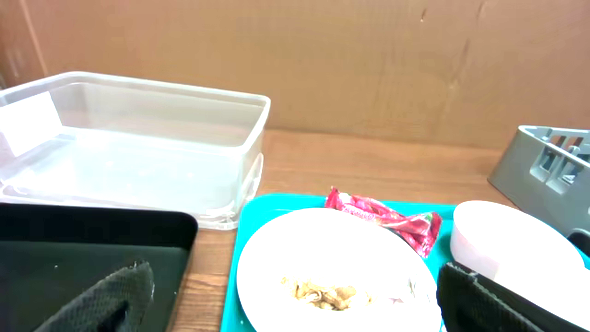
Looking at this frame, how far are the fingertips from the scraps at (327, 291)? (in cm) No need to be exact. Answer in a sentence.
The Euclidean distance from the gripper fingertips to the scraps at (327, 291) is 17 cm.

